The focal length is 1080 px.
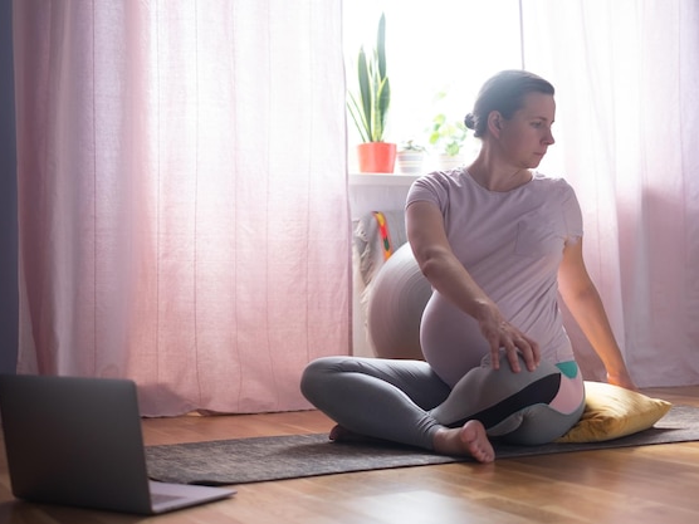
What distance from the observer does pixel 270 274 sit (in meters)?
3.23

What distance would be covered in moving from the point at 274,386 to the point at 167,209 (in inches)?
24.0

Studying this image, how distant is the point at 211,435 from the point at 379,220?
118 cm

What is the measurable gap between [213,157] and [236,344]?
0.56 m

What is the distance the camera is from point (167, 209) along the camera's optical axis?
311 centimetres

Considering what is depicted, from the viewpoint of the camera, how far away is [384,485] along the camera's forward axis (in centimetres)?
177

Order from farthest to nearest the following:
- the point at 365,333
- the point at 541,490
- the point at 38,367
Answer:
1. the point at 365,333
2. the point at 38,367
3. the point at 541,490

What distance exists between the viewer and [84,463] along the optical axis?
155 centimetres

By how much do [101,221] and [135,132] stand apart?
27cm

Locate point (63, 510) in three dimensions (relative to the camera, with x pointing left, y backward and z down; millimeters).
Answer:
(423, -1595, 368)

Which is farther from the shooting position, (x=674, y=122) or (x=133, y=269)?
(x=674, y=122)

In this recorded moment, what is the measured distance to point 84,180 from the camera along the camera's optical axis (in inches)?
118

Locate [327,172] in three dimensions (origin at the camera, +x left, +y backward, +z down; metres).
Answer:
(0.07, -3.32, -0.27)

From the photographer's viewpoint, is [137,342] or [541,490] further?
[137,342]

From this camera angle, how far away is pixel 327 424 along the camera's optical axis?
2.81 meters

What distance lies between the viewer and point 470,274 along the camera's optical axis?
232cm

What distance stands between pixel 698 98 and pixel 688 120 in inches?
3.6

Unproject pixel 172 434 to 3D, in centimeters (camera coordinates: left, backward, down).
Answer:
(43, -263, 42)

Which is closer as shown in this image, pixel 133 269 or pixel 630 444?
pixel 630 444

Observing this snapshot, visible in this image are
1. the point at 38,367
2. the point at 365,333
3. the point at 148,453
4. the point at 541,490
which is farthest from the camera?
the point at 365,333

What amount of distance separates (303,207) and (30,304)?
2.79 ft

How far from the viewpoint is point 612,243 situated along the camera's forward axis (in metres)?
3.84

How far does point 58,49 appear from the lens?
295 cm
